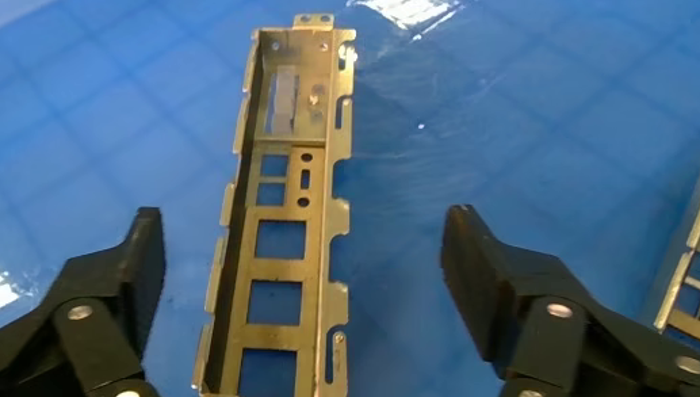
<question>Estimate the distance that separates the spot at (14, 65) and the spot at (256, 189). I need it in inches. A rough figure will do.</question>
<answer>about 5 inches</answer>
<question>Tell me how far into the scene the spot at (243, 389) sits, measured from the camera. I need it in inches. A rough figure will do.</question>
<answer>about 6 inches</answer>
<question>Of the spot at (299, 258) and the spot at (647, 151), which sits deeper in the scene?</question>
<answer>the spot at (647, 151)</answer>
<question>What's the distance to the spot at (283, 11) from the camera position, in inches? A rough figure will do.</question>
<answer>about 9 inches</answer>
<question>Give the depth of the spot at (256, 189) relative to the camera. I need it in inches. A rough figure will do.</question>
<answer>about 7 inches</answer>
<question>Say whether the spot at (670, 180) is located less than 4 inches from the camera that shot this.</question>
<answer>nope</answer>
